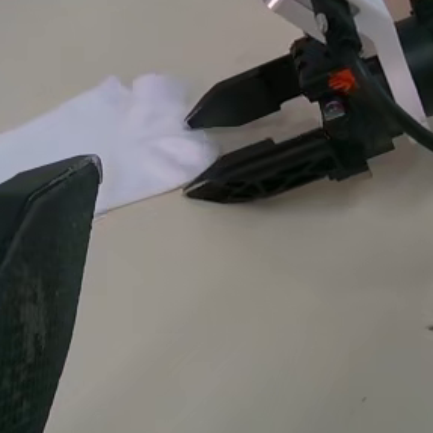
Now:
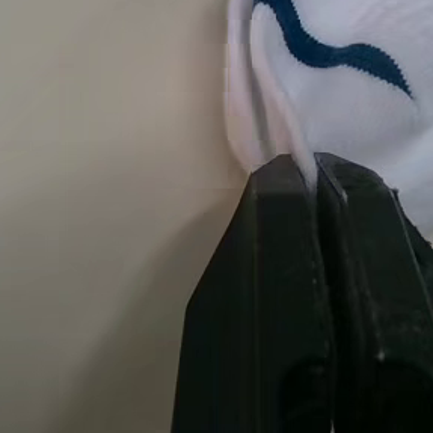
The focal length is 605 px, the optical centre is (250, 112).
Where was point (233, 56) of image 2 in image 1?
out of view
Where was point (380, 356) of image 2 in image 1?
on the gripper
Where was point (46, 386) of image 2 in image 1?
out of view
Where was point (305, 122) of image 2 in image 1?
out of view
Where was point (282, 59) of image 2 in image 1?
out of view
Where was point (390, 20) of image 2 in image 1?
out of view
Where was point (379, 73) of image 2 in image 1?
out of view
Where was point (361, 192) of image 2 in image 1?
on the gripper
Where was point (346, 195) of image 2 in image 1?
on the gripper
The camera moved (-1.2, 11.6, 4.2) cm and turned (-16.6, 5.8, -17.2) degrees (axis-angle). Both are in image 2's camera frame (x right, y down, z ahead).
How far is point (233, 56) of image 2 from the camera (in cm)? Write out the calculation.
Match in image 1: out of view, so can't triangulate
Estimated depth ≈ 11.6 cm
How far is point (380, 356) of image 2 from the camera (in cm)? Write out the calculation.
Match in image 1: it moves with the camera, so can't triangulate
Estimated depth ≈ 5.7 cm
